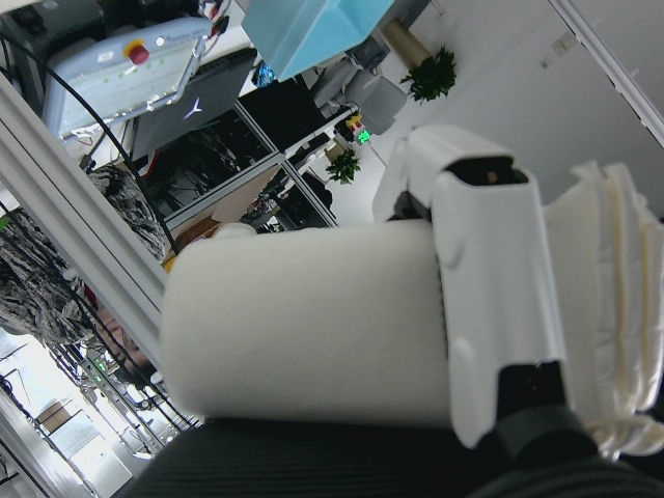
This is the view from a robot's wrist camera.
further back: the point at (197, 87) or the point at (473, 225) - the point at (197, 87)
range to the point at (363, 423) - 4.2 in
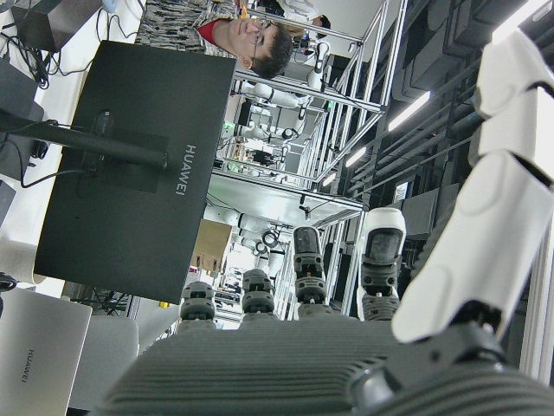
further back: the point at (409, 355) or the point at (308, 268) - the point at (308, 268)
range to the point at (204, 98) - 32.7 in
